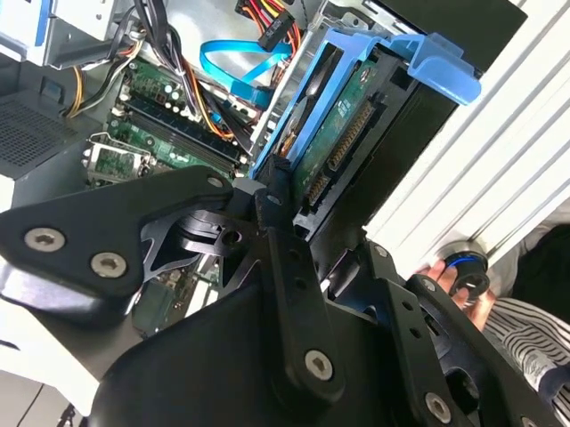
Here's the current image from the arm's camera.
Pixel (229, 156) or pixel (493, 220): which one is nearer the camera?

pixel (229, 156)

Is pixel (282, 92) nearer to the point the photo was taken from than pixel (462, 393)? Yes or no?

no

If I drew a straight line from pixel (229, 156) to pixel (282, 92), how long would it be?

around 0.162 m

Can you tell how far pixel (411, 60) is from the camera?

around 0.104 m

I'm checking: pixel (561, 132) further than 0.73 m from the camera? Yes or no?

no

